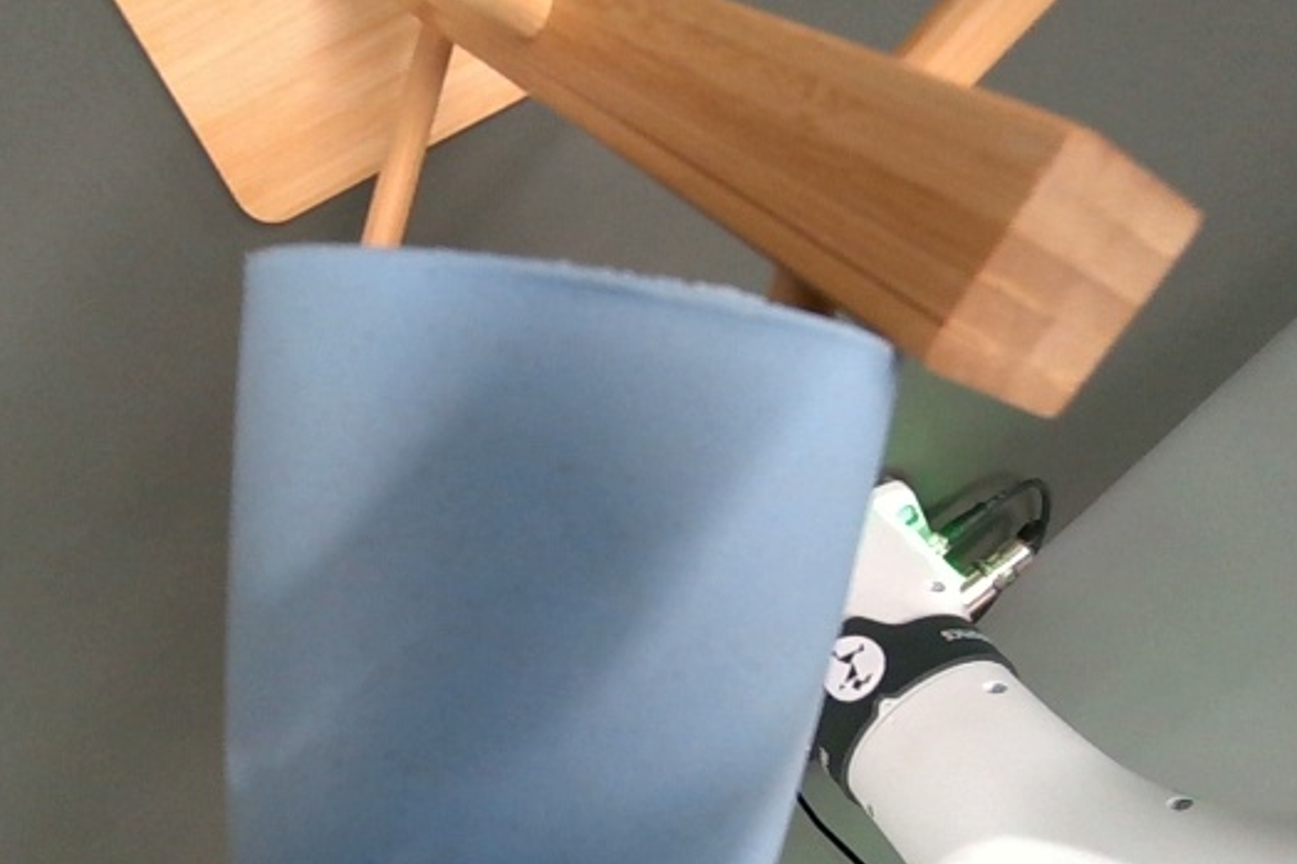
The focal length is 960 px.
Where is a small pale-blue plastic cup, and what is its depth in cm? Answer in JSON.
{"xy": [538, 684], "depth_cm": 8.9}
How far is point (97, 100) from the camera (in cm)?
34.2
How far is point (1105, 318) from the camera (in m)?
0.101
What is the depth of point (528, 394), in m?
0.080
